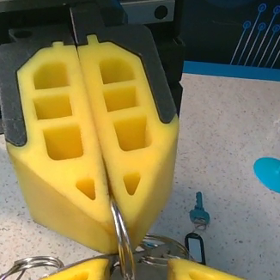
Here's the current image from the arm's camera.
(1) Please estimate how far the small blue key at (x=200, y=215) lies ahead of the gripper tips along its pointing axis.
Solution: Estimated 27.7 cm.
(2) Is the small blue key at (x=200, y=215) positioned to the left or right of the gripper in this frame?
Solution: It's right for the small blue key at (x=200, y=215).
